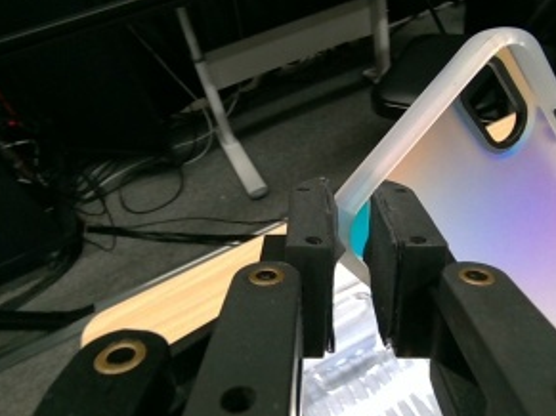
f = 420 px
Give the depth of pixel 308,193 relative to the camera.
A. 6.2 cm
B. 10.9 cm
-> B
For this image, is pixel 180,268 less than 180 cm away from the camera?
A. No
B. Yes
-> B
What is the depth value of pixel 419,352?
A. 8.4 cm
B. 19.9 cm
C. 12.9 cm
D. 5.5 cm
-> A
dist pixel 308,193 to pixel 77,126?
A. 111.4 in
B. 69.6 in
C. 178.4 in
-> B
